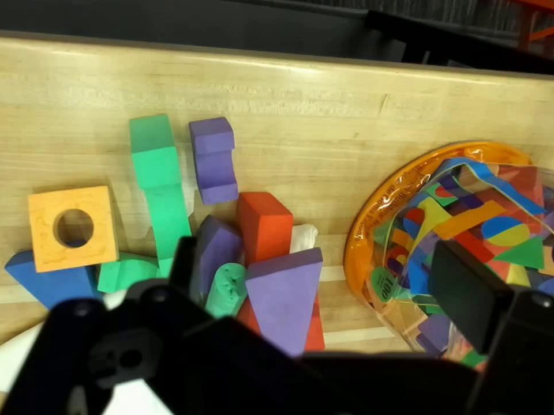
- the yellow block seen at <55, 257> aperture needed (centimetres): 7.5
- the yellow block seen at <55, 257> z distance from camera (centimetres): 40.0
